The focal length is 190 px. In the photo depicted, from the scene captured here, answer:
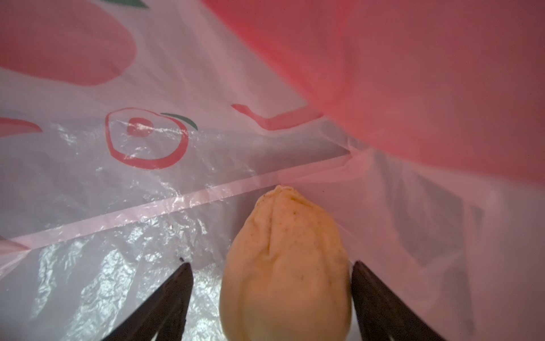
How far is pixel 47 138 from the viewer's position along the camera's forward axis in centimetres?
14.0

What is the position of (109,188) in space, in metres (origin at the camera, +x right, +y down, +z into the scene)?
(-0.115, 0.016, 0.138)

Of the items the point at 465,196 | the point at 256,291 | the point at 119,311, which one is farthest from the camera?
the point at 465,196

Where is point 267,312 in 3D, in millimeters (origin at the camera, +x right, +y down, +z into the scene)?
(-1, 62, 87)

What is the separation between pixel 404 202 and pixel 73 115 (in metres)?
0.26

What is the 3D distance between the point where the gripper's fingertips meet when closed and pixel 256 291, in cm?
0.8

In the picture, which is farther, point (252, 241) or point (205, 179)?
point (205, 179)

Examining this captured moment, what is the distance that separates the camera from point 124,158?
0.14 metres

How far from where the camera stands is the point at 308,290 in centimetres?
8.9

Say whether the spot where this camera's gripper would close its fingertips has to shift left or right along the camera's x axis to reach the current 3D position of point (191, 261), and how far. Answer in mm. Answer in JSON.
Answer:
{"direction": "left", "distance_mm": 53}

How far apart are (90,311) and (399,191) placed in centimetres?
23.1

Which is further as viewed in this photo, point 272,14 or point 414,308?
point 272,14

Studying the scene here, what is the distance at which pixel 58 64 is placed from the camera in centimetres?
14.9

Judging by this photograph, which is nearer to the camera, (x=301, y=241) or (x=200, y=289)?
(x=301, y=241)

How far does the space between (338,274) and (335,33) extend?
7.06 inches

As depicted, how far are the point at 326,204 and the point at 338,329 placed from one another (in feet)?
0.24

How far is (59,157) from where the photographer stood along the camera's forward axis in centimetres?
13.8

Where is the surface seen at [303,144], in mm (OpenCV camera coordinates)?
(27, -15, 153)

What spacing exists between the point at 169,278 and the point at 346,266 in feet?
0.28

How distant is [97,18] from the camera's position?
0.16m

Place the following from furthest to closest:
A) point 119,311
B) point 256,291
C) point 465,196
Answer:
1. point 465,196
2. point 119,311
3. point 256,291

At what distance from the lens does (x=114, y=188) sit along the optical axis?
138 mm

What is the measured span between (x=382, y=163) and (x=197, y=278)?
0.526ft

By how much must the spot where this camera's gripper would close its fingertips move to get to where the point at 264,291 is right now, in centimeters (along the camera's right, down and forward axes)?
(-0.1, 0.5, -0.4)

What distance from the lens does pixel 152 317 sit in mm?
64

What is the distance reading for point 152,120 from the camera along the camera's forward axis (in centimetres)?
14.7

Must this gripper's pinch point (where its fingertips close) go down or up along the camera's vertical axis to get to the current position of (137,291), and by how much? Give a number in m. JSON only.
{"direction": "down", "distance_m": 0.029}
